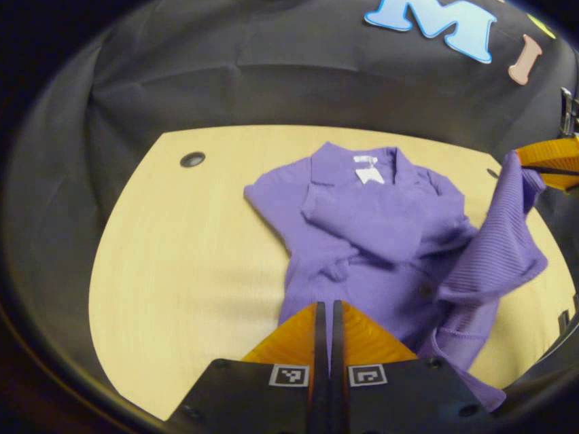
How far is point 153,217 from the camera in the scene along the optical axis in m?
0.324

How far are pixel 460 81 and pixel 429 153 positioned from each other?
297 mm

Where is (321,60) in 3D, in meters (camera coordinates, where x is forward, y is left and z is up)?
(0.391, -0.053, 0.426)

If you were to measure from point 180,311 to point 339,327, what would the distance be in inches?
8.42

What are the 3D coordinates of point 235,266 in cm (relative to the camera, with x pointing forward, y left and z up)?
(26.9, 7.1, -7.2)

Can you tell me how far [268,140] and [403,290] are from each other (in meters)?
0.439

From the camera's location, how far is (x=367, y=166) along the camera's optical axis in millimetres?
403

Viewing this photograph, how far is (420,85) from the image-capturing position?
15.80 inches

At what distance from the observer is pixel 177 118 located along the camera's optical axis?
0.552 m

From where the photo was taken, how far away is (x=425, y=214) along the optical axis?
0.953ft

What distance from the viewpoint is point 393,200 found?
328 millimetres

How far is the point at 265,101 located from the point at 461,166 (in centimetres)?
59.9

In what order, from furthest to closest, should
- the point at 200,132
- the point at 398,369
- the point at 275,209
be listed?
1. the point at 200,132
2. the point at 275,209
3. the point at 398,369

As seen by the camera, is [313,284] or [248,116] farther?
[248,116]

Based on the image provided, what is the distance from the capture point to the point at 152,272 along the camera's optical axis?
25.9 cm

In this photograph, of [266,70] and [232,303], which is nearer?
[232,303]

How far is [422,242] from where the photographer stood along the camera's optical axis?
0.259 m
